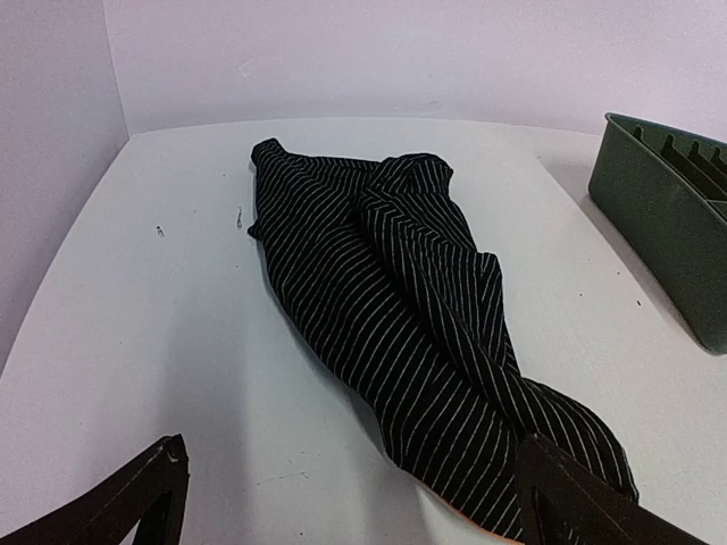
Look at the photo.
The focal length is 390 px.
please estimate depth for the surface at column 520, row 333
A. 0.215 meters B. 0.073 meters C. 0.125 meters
A. 0.215 meters
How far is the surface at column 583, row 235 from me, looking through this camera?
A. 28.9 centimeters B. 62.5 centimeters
A. 28.9 centimeters
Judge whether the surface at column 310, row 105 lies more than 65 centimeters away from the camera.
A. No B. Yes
A. No
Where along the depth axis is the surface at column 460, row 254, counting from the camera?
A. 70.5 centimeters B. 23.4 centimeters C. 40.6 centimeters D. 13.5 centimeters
B. 23.4 centimeters
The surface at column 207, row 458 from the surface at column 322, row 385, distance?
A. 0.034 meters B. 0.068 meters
B. 0.068 meters
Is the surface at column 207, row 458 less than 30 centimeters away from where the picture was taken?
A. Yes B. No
A. Yes
